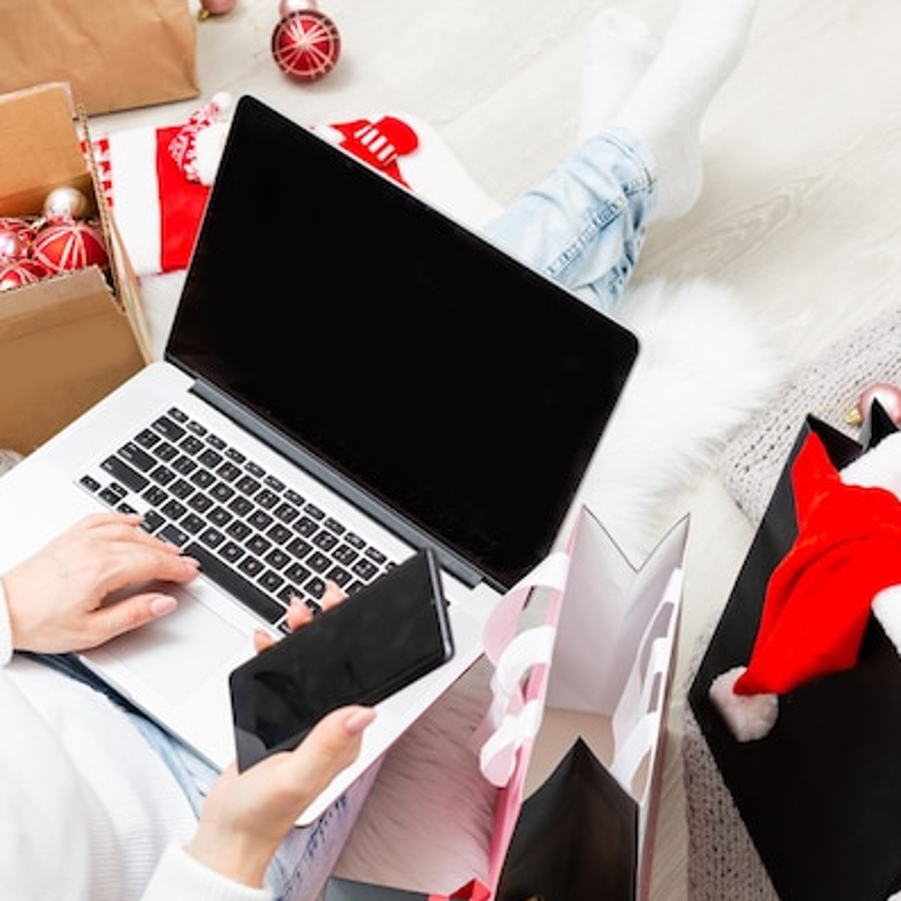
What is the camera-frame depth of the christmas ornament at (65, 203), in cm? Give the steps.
Edges: (43, 205), (89, 205)
Real size across the view ≈ 4.2 cm
Size in the image = 89 - 43 = 46 px
Focal length ≈ 1350 px
Depth = focal length · real size / size in the image = 1350 · 4.2 / 46 = 123.3 cm
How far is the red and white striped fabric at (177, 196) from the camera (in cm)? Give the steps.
Edges: (119, 227), (411, 124)
Real size across the view ≈ 32.9 cm
Size in the image = √((411 - 119)² + (227 - 124)²) = 310 px
Depth = focal length · real size / size in the image = 1350 · 32.9 / 310 = 143.3 cm
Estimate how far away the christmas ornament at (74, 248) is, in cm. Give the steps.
Edges: (31, 253), (105, 242)
Real size across the view ≈ 6.5 cm
Size in the image = √((105 - 31)² + (253 - 242)²) = 75 px
Depth = focal length · real size / size in the image = 1350 · 6.5 / 75 = 117.0 cm
